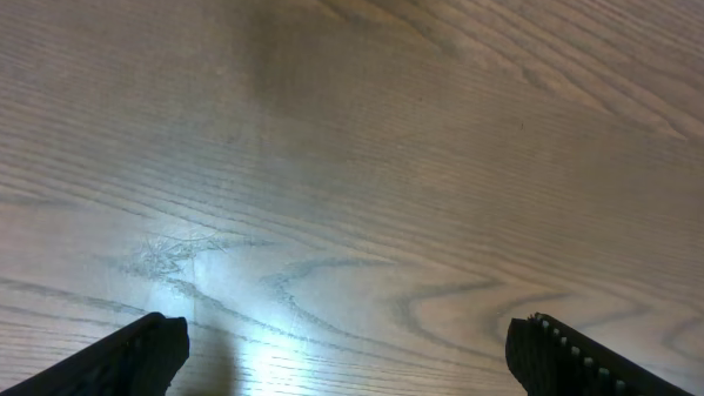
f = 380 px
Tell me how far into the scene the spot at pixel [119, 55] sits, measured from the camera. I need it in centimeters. 26.1 centimeters
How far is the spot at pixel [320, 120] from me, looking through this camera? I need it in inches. 11.8 inches
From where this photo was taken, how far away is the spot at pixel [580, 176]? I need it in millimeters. 368 millimeters
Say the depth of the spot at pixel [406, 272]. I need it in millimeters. 340 millimeters
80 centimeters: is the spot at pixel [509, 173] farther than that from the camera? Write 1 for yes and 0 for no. 0
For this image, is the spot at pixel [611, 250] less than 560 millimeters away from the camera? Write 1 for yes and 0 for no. 1
